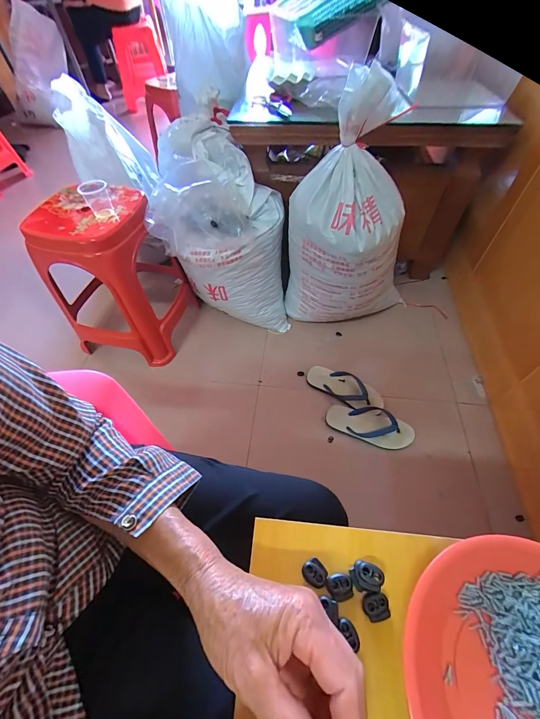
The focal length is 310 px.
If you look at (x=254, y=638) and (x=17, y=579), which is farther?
(x=17, y=579)

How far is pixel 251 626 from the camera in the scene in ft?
0.662

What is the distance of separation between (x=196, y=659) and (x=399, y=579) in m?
0.221

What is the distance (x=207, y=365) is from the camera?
1.158 metres

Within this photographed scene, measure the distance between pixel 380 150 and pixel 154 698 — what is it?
113.9 centimetres

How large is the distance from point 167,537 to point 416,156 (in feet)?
3.608

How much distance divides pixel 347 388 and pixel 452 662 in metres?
0.704

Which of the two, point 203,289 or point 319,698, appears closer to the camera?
point 319,698

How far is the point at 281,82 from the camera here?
882mm

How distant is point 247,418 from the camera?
35.56 inches

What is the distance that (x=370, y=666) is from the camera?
0.790 ft

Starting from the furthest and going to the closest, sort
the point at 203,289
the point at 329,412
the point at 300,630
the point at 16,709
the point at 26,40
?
1. the point at 26,40
2. the point at 203,289
3. the point at 329,412
4. the point at 16,709
5. the point at 300,630

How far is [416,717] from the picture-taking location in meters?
0.206

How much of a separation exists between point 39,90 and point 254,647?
283.0 centimetres

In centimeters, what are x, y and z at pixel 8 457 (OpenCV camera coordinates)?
(-21.2, 7.9, 24.9)

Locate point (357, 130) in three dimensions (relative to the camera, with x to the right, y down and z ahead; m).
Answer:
(0.190, -0.501, 0.670)

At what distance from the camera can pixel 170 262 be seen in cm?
111.1

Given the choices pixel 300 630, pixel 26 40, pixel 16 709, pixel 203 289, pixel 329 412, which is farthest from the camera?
pixel 26 40

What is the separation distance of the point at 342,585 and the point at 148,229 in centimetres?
83.6

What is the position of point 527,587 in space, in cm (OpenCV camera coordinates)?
(21.2, 18.8, 25.2)

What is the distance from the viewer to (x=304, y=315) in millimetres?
1040

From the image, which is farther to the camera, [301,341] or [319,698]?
[301,341]

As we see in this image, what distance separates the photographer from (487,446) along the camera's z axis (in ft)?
2.738
